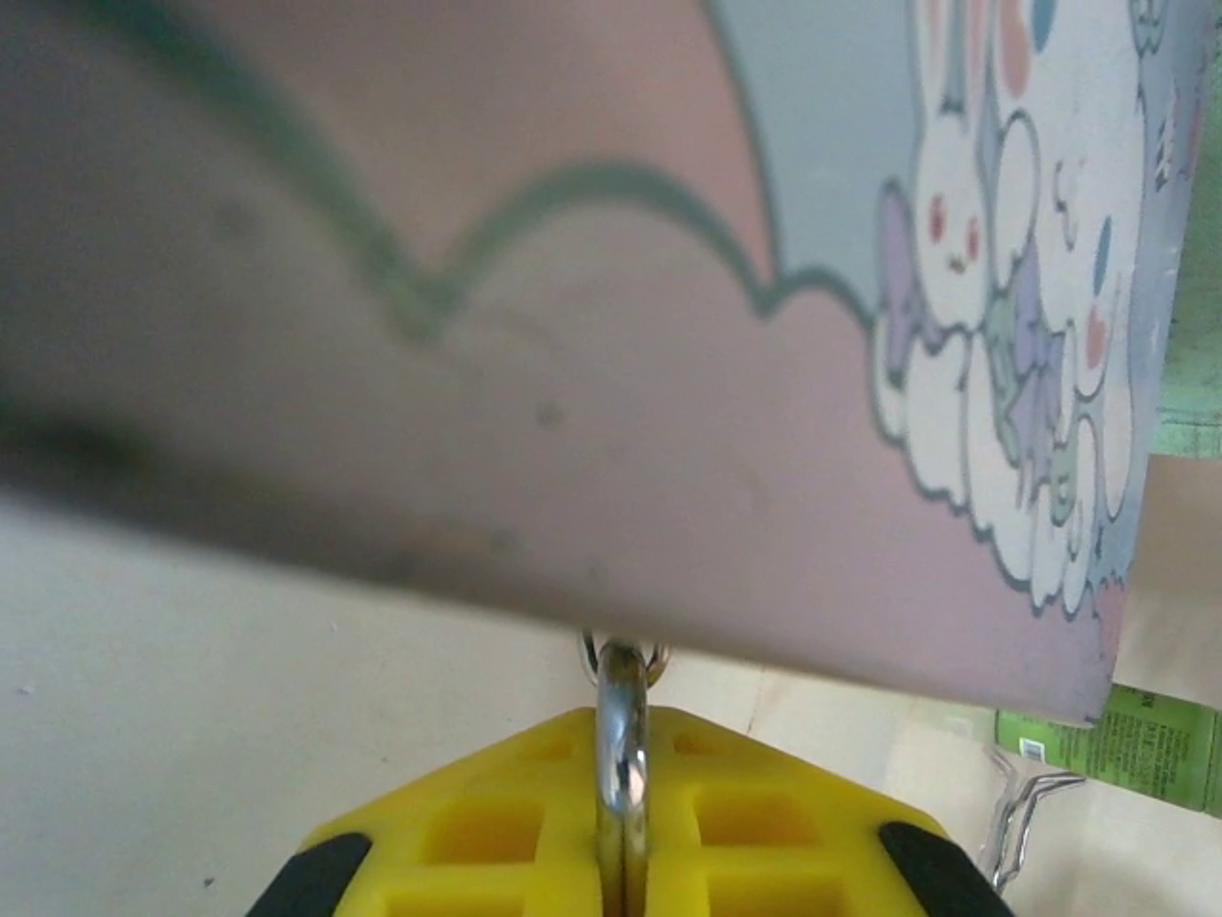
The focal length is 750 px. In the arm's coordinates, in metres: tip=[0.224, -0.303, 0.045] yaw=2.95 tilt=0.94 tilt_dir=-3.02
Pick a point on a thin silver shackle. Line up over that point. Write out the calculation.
Thin silver shackle: pixel (621, 755)
Where the gripper would land: (462, 669)
Offset right in the image ≈ -0.022 m (measured in the arm's xy plane; from this camera angle, the point appears right of the landing spot)
Offset up in the image ≈ 0.016 m (measured in the arm's xy plane; from this camera angle, the point appears below the landing spot)
Image right, in the arm's axes = (cos(yaw), sin(yaw)) = (cos(2.95), sin(2.95)) = (-0.982, 0.190)
Image up, in the arm's axes = (-sin(yaw), cos(yaw)) = (-0.190, -0.982)
Move = offset right × image right + offset up × image up = -0.022 × (-0.982, 0.190) + 0.016 × (-0.190, -0.982) = (0.019, -0.020) m
New position = tip + move = (0.224, -0.303) + (0.019, -0.020) = (0.243, -0.323) m
Distance to move = √(0.019² + (-0.020)²) = 0.028 m
Lined up before moving (within 0.02 m)? 0.028 ≥ 0.02, so no
